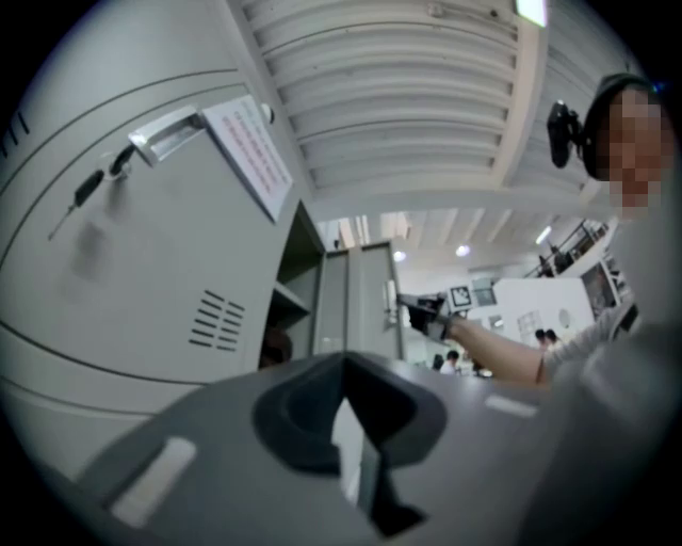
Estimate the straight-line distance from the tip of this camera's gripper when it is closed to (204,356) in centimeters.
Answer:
16.1

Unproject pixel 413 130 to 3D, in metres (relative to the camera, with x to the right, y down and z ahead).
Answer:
(0.573, -1.143, 0.972)

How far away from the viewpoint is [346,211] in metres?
1.438

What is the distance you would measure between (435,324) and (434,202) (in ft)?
4.390

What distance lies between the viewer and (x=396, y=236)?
197.06 inches

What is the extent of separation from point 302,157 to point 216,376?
1545 mm

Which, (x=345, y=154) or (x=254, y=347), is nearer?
(x=254, y=347)

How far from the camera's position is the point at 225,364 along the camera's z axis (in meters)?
0.152

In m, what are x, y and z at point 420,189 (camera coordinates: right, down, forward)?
(0.663, -0.714, 1.200)

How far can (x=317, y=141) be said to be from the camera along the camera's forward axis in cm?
111.0

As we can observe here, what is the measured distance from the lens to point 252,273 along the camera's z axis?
222 millimetres

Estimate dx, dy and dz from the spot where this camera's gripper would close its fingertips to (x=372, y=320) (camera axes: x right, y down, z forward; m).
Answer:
(0.089, 0.101, 0.394)

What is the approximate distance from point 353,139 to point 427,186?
29.30 inches

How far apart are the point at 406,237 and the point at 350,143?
14.136 feet

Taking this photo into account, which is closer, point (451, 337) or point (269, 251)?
point (269, 251)

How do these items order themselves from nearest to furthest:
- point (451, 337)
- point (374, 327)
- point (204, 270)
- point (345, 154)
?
point (204, 270)
point (451, 337)
point (374, 327)
point (345, 154)

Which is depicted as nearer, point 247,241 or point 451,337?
point 247,241

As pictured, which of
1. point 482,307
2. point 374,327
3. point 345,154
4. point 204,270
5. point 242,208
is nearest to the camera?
point 204,270

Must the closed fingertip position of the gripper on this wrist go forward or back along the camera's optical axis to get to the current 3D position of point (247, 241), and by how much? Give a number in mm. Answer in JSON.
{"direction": "forward", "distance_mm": 107}

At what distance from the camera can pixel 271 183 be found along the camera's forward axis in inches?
10.62

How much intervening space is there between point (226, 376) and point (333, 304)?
41.1cm

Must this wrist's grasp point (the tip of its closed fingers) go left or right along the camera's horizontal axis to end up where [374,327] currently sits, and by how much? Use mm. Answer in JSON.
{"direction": "right", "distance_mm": 94}

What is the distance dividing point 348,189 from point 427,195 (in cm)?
70.7

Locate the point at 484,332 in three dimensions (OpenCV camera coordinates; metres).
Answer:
(0.354, 0.148, 0.310)

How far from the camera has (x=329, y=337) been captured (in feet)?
1.621

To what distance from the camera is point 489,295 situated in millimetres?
4426

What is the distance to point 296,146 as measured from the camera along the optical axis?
1081 millimetres
